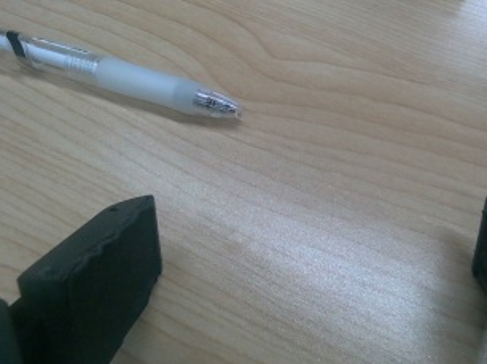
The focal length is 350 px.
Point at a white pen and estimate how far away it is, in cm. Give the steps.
Pixel: (109, 73)
Endpoints: (90, 83), (97, 55)
Size in pixels = sqrt((97 - 90)**2 + (83 - 55)**2) = 29 px
Real size ~ 1.0 cm
Distance = focal length * real size / size in pixels = 350 * 1.0 / 29 = 12.1 cm
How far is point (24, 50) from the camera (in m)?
0.128
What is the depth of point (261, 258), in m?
0.102
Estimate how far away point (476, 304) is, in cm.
9.7
